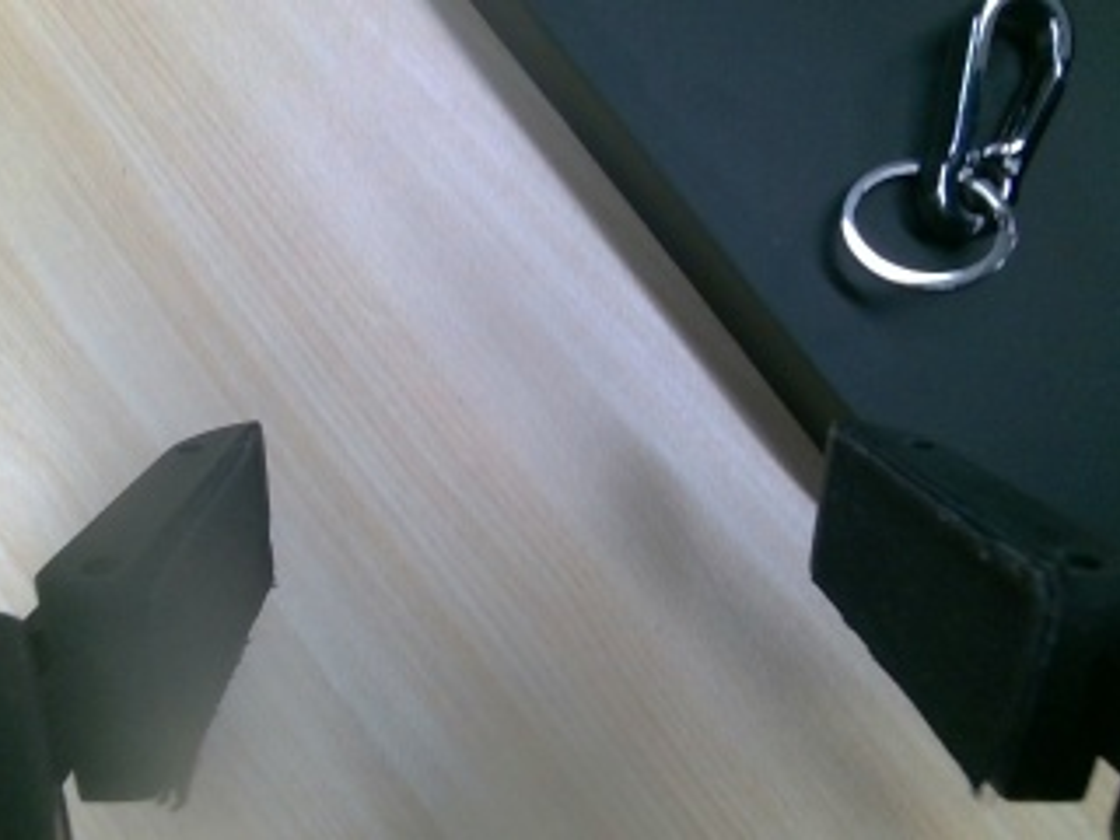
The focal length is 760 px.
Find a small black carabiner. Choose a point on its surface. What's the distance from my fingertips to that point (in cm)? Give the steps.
Where the fingertips would meet: pixel (534, 463), depth ≈ 11.2 cm
Small black carabiner: pixel (1044, 64), depth ≈ 14.7 cm
Forward = object depth − fingertip depth = 14.7 − 11.2 = 3.5 cm
Right of the fingertips ≈ 10.2 cm
Down from the fingertips ≈ -7.6 cm
Straight-line distance = √(forward² + right² + down²) = √(3.5² + 10.2² + (-7.6)²) = 13.2 cm
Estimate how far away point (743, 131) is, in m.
0.154
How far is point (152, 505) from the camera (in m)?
0.077
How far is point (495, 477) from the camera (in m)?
0.157
